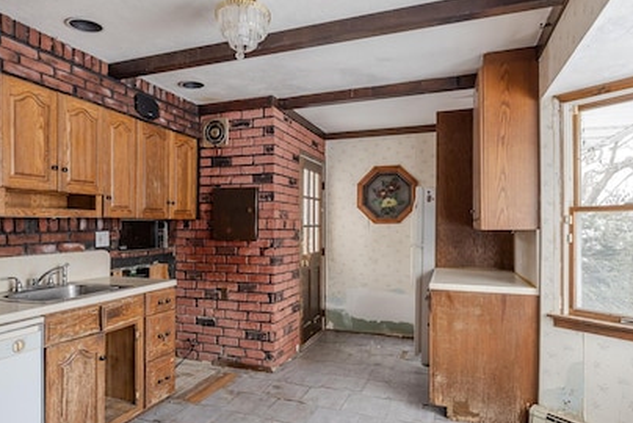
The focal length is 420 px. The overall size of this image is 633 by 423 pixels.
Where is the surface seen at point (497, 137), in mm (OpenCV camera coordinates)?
(1148, -469, 2758)

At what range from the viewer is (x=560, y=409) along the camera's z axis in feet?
8.09

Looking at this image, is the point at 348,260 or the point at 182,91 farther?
the point at 348,260

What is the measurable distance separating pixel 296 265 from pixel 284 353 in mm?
852

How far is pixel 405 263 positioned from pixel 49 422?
3.71m

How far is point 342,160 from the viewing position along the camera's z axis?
16.6 feet

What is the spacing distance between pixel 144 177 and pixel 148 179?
41mm

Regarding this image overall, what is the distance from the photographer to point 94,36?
2.53 metres

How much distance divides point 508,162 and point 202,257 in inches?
104

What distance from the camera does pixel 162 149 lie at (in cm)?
335

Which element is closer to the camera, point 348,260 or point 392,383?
point 392,383

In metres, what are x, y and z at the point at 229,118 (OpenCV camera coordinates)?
(-0.81, -0.84, 3.82)

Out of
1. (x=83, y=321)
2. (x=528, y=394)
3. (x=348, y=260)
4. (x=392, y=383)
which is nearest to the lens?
(x=83, y=321)

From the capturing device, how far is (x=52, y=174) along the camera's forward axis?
239cm

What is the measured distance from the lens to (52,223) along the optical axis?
2.72 metres

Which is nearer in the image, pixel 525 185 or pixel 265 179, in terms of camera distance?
pixel 525 185

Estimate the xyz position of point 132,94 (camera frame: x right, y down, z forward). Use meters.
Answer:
(-1.41, -0.88, 3.14)

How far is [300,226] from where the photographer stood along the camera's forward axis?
417 centimetres

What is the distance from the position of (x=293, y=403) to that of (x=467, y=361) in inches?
48.4

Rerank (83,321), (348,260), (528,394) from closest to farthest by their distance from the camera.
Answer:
(83,321)
(528,394)
(348,260)

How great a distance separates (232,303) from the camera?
12.1 feet

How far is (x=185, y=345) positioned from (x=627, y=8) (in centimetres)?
381

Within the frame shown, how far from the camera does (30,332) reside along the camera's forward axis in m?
1.90
